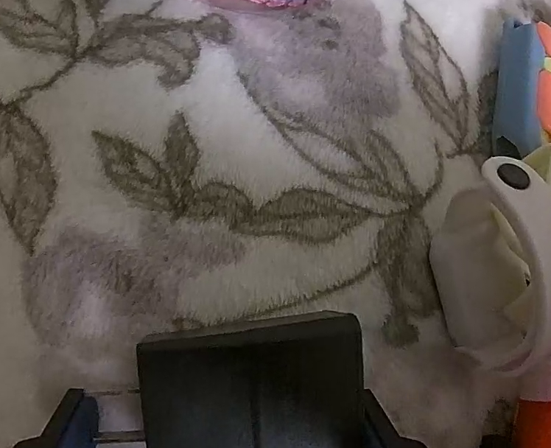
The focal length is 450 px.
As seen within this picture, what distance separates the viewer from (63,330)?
111 mm

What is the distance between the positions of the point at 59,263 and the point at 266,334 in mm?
61

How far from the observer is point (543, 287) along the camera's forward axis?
9.6 centimetres

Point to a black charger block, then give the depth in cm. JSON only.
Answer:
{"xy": [252, 407], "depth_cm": 9.5}

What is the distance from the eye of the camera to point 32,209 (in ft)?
0.374

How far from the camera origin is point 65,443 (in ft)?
0.267

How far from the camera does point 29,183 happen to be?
11.5 cm

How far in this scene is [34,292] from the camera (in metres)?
0.111

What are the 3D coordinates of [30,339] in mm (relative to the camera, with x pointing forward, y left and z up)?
(108, 67, -31)

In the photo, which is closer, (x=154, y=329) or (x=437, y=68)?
(x=154, y=329)

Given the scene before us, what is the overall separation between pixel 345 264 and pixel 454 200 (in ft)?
0.127

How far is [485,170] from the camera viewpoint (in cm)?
11.2

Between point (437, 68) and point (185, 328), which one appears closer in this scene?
point (185, 328)

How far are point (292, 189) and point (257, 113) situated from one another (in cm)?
2.5

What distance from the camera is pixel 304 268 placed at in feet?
0.424

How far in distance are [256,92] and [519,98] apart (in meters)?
0.094

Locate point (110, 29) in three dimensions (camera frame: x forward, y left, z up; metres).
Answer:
(0.128, 0.050, 0.064)

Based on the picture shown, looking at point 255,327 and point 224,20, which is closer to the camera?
point 255,327
